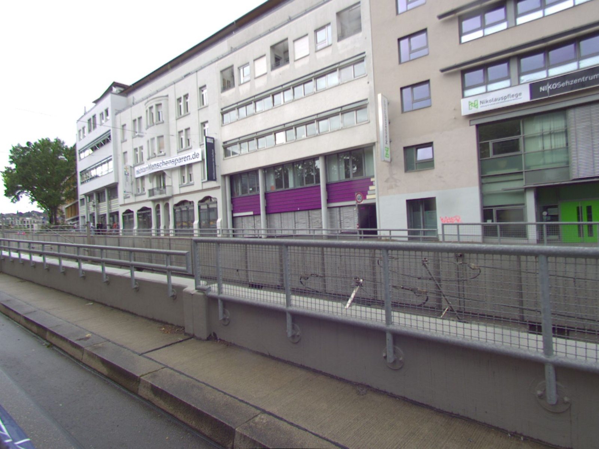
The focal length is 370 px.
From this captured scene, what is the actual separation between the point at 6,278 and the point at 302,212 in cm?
2149

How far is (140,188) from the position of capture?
4392 cm

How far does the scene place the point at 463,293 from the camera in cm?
1018

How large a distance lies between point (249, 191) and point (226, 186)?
8.31 feet

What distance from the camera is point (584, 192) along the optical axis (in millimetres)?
19497

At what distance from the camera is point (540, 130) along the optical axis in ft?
64.5

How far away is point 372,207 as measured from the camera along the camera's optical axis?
98.7 feet

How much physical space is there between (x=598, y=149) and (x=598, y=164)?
27.3 inches

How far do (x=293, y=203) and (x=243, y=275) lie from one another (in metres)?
14.9

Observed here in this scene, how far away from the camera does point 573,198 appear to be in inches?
779

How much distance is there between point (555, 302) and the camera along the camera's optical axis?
8824 millimetres

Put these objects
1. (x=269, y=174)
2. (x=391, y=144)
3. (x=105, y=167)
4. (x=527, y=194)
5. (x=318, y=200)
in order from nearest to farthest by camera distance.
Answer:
(x=527, y=194), (x=391, y=144), (x=318, y=200), (x=269, y=174), (x=105, y=167)

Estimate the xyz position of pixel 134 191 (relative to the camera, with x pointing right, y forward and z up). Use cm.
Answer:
(-2000, 4472, 390)

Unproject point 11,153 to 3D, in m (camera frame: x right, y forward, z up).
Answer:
(-56.34, 71.36, 13.40)

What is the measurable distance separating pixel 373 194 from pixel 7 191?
6923 cm

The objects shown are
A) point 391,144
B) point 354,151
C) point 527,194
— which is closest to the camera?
point 527,194

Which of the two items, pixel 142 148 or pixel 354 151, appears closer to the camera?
pixel 354 151

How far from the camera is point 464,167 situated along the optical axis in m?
21.3

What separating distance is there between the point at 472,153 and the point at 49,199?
77.3 m

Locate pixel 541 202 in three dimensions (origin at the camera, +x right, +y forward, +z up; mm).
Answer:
(13102, 20650, 1154)

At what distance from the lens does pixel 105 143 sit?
49.0 m

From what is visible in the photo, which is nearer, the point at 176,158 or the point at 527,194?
the point at 527,194
